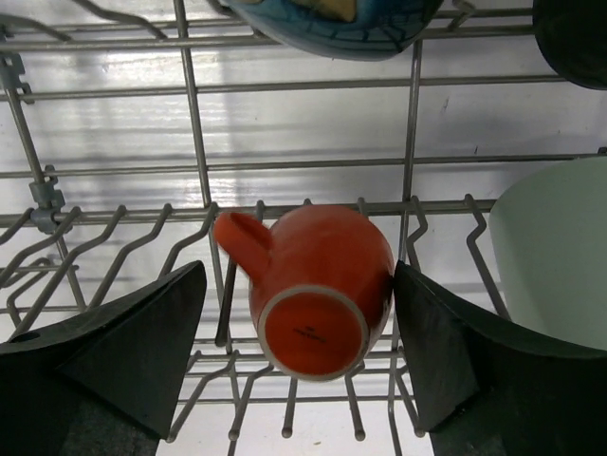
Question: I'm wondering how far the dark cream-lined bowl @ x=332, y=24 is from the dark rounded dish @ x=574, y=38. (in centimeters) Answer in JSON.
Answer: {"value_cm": 10.2}

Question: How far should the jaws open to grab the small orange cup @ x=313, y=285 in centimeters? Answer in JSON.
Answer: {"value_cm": 5.7}

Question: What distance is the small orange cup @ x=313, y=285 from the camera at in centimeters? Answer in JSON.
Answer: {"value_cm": 11.5}

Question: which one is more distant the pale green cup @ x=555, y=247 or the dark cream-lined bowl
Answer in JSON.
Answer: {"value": "pale green cup"}

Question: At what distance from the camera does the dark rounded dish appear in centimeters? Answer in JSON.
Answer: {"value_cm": 14.0}

